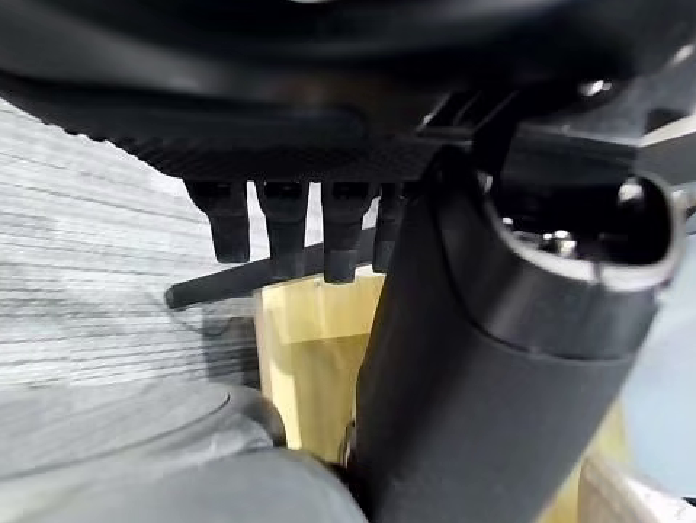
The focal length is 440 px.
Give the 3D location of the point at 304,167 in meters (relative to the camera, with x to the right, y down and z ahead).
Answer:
(-0.008, -0.017, 0.078)

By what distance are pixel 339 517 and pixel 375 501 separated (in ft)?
0.043

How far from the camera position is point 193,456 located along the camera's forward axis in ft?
0.397

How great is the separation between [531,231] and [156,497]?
0.104 m

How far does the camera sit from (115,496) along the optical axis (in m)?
0.103

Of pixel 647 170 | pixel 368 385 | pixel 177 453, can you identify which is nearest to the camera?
pixel 368 385

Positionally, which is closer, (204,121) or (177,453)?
(204,121)

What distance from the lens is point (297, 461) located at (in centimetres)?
11.2

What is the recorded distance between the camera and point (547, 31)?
0.048 meters

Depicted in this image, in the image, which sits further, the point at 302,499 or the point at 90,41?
the point at 302,499

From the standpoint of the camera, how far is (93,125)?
6.1 centimetres

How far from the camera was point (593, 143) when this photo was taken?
0.183 ft

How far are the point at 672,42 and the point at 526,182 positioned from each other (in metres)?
0.020

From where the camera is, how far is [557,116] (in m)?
0.056

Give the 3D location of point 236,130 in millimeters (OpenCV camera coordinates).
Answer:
(-16, -18, 61)

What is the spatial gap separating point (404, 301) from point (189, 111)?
3.8 cm

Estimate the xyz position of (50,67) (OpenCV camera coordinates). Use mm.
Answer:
(-35, -23, 51)

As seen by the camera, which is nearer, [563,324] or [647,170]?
[563,324]

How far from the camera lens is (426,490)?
0.069m

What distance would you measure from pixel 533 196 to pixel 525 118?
10mm

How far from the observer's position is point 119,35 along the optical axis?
0.158ft

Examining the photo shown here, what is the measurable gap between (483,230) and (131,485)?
0.355ft

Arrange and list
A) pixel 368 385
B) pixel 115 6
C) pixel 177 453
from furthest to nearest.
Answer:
pixel 177 453 → pixel 368 385 → pixel 115 6
